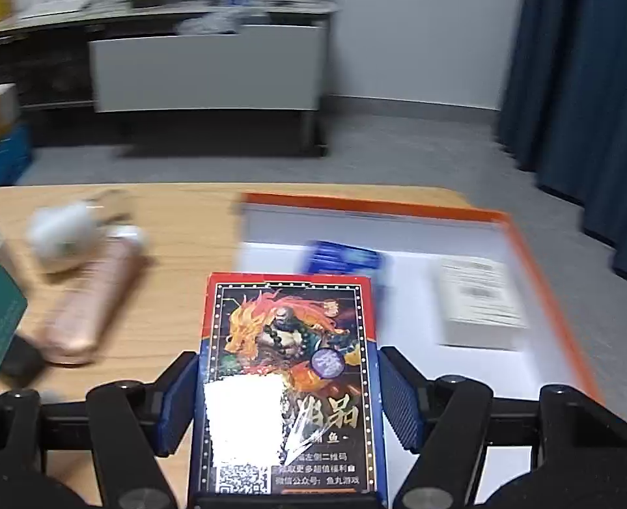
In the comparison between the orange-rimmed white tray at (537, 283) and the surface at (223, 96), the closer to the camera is the orange-rimmed white tray at (537, 283).
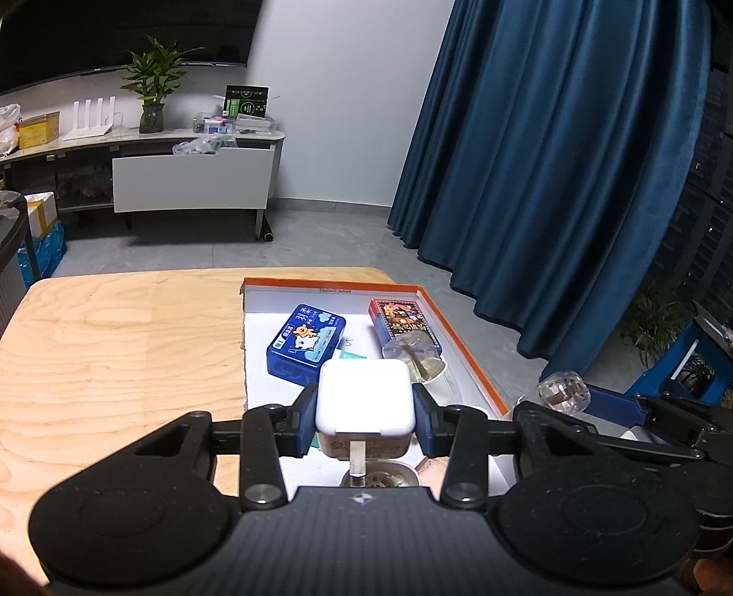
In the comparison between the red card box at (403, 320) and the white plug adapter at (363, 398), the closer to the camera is the white plug adapter.
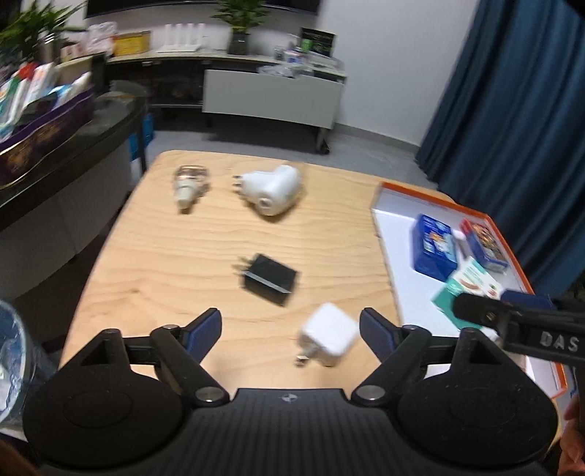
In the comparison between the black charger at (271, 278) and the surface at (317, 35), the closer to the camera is the black charger at (271, 278).
